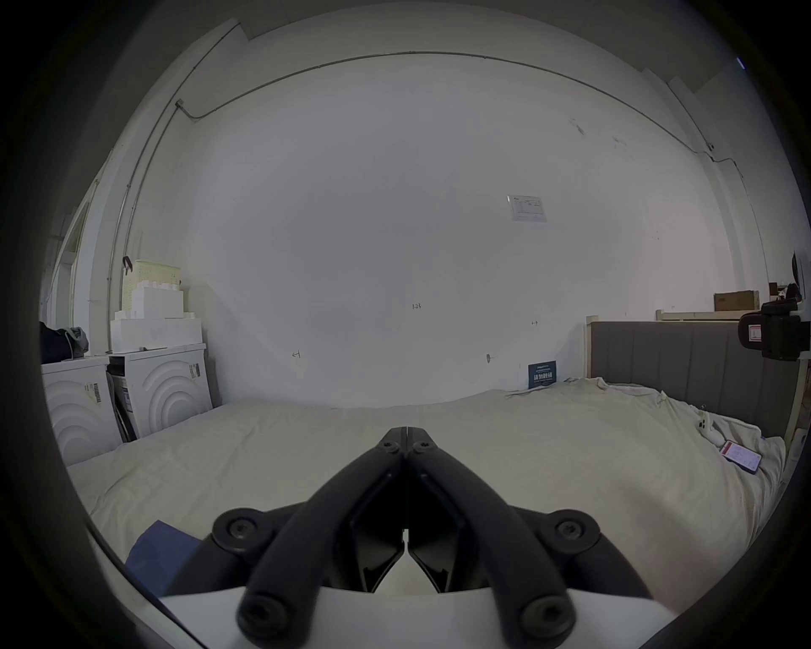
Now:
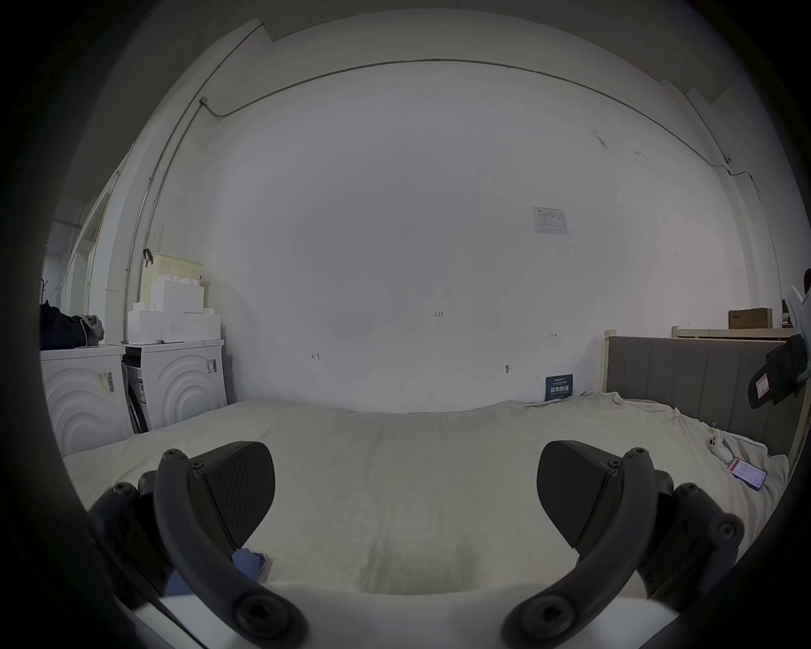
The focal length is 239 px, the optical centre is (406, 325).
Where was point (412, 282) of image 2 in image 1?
[388, 276]
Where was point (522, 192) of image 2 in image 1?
[498, 180]
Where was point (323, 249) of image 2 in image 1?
[299, 247]
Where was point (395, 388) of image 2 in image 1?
[377, 383]
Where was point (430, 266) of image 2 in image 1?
[406, 258]
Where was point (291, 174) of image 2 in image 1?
[266, 173]
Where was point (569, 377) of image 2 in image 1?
[552, 363]
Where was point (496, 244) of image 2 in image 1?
[473, 234]
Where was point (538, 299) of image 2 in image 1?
[517, 287]
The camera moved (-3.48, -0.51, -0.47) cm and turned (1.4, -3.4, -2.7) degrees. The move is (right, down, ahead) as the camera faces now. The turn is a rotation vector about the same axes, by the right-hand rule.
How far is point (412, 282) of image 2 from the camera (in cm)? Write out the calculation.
Match in image 1: (388, 276)
Lens distortion: small
Without the rotation = (388, 276) rotated by (-1.4, 3.4, 2.7) degrees = (404, 282)
Shift in x = 404 − 412 = -8 px, too small to triangulate
Depth by eye ≈ 116.4 cm
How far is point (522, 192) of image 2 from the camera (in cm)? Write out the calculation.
Match in image 1: (498, 180)
Lens distortion: too large to triangulate
Depth by eye ≈ 111.4 cm
